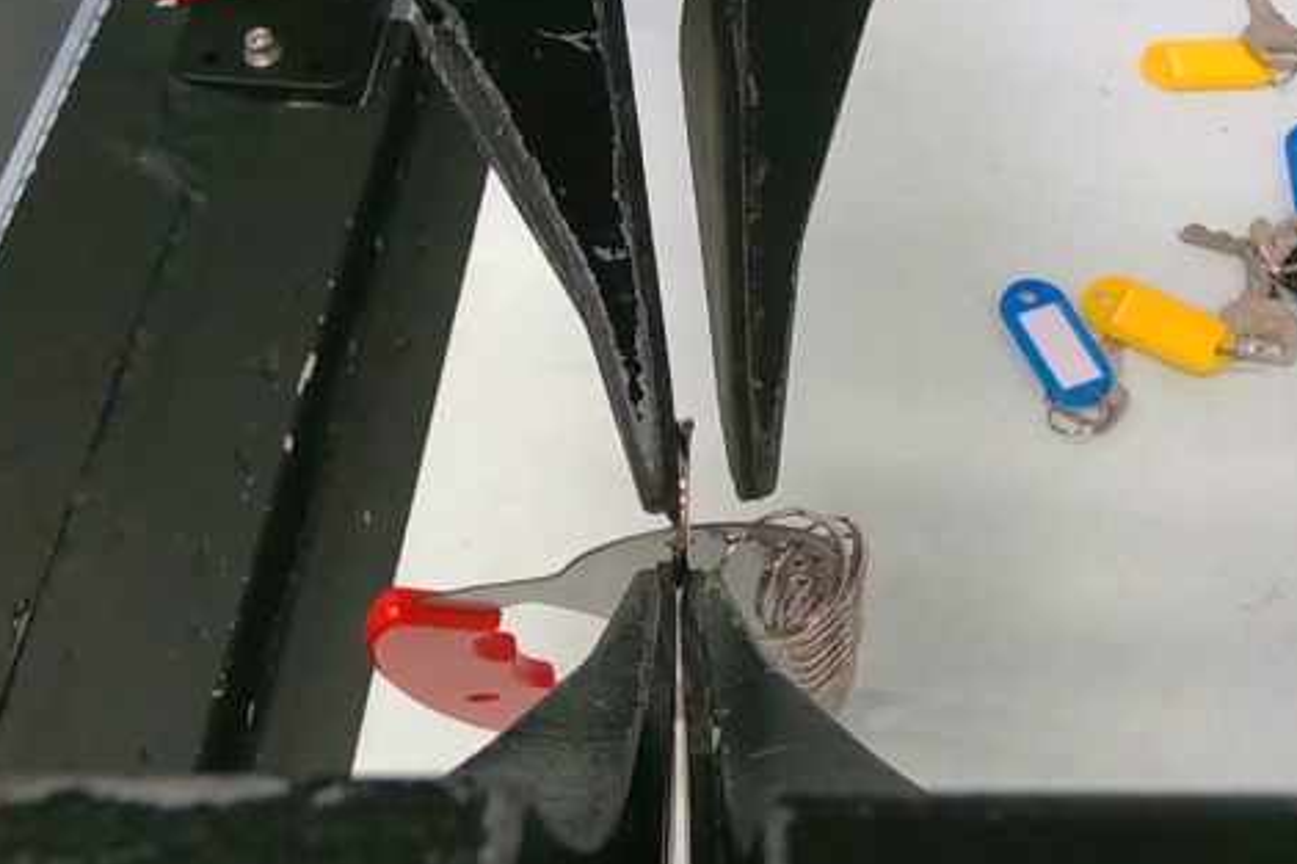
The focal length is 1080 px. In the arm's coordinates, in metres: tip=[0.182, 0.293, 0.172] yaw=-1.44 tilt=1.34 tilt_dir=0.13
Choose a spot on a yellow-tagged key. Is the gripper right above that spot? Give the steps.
Yellow-tagged key: pixel (1127, 313)
Going straight down, the gripper lands at: (679, 790)
Offset right in the image ≈ 0.142 m
Offset up in the image ≈ 0.146 m
Image right, in the arm's axes = (cos(yaw), sin(yaw)) = (cos(-1.44), sin(-1.44)) = (0.130, -0.991)
Image up, in the arm's axes = (-sin(yaw), cos(yaw)) = (0.991, 0.130)
Move = offset right × image right + offset up × image up = 0.142 × (0.130, -0.991) + 0.146 × (0.991, 0.130) = (0.163, -0.122) m
New position = tip + move = (0.182, 0.293) + (0.163, -0.122) = (0.345, 0.171) m
Distance to move = √(0.163² + (-0.122)²) = 0.204 m
Lined up (within 0.02 m)? 0.204 ≥ 0.02, so no
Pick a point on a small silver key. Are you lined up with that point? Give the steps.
Small silver key: pixel (1287, 45)
Going straight down, the gripper lands at: (679, 790)
Offset right in the image ≈ 0.219 m
Offset up in the image ≈ 0.258 m
Image right, in the arm's axes = (cos(yaw), sin(yaw)) = (cos(-1.44), sin(-1.44)) = (0.130, -0.991)
Image up, in the arm's axes = (-sin(yaw), cos(yaw)) = (0.991, 0.130)
Move = offset right × image right + offset up × image up = 0.219 × (0.130, -0.991) + 0.258 × (0.991, 0.130) = (0.284, -0.183) m
New position = tip + move = (0.182, 0.293) + (0.284, -0.183) = (0.466, 0.110) m
Distance to move = √(0.284² + (-0.183)²) = 0.338 m
Lined up (within 0.02 m)? 0.338 ≥ 0.02, so no
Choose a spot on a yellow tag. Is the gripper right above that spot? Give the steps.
Yellow tag: pixel (1187, 64)
Going straight down, the gripper lands at: (679, 790)
Offset right in the image ≈ 0.182 m
Offset up in the image ≈ 0.248 m
Image right, in the arm's axes = (cos(yaw), sin(yaw)) = (cos(-1.44), sin(-1.44)) = (0.130, -0.991)
Image up, in the arm's axes = (-sin(yaw), cos(yaw)) = (0.991, 0.130)
Move = offset right × image right + offset up × image up = 0.182 × (0.130, -0.991) + 0.248 × (0.991, 0.130) = (0.269, -0.148) m
New position = tip + move = (0.182, 0.293) + (0.269, -0.148) = (0.451, 0.145) m
Distance to move = √(0.269² + (-0.148)²) = 0.307 m
Lined up (within 0.02 m)? 0.307 ≥ 0.02, so no
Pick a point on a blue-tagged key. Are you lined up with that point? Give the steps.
Blue-tagged key: pixel (1052, 335)
Going straight down, the gripper lands at: (679, 790)
Offset right in the image ≈ 0.118 m
Offset up in the image ≈ 0.138 m
Image right, in the arm's axes = (cos(yaw), sin(yaw)) = (cos(-1.44), sin(-1.44)) = (0.130, -0.991)
Image up, in the arm's axes = (-sin(yaw), cos(yaw)) = (0.991, 0.130)
Move = offset right × image right + offset up × image up = 0.118 × (0.130, -0.991) + 0.138 × (0.991, 0.130) = (0.152, -0.099) m
New position = tip + move = (0.182, 0.293) + (0.152, -0.099) = (0.334, 0.194) m
Distance to move = √(0.152² + (-0.099)²) = 0.181 m
Lined up (within 0.02 m)? 0.181 ≥ 0.02, so no
